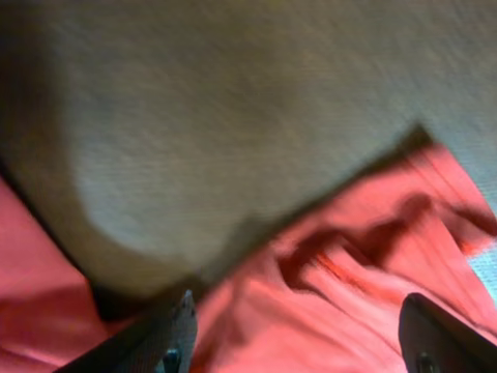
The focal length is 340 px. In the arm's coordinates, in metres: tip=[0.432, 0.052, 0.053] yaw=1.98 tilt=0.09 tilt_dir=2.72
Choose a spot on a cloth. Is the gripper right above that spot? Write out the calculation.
Cloth: at (298, 315)
Spot straight below the gripper: (288, 213)
Offset right in the picture ≈ 0.003 m
Offset up in the picture ≈ -0.046 m
Picture right, in the arm's axes = (cos(yaw), sin(yaw)) = (cos(1.98), sin(1.98)) = (-0.398, 0.917)
Picture up, in the arm's axes = (-sin(yaw), cos(yaw)) = (-0.917, -0.398)
Move = offset right × picture right + offset up × picture up = 0.003 × (-0.398, 0.917) + (-0.046) × (-0.917, -0.398) = (0.041, 0.021) m
Goal = tip + move = (0.432, 0.052) + (0.041, 0.021) = (0.473, 0.073) m
Length of the move = √(0.041² + 0.021²) = 0.046 m
Lined up (within 0.02 m)? 0.046 ≥ 0.02, so no
